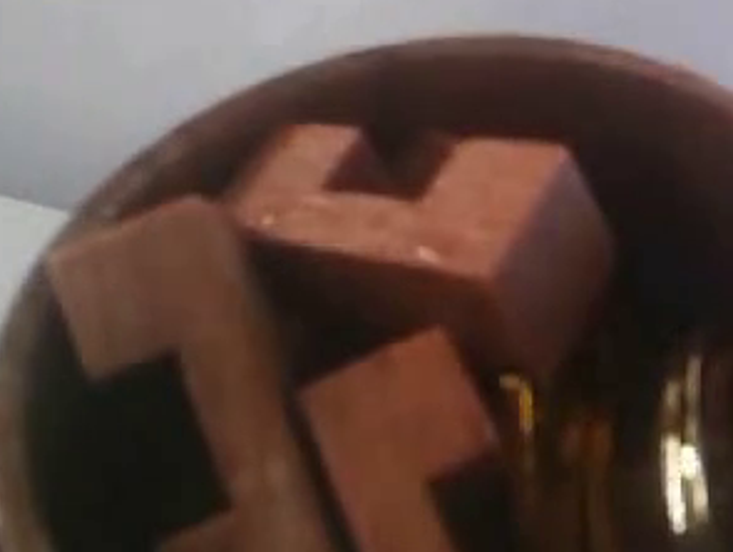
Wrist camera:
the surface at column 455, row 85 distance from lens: 114 mm.
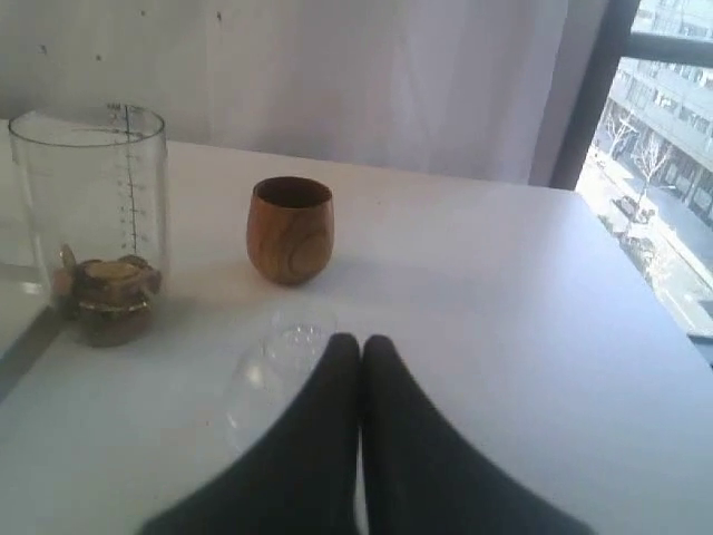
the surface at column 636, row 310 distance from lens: 487 mm.
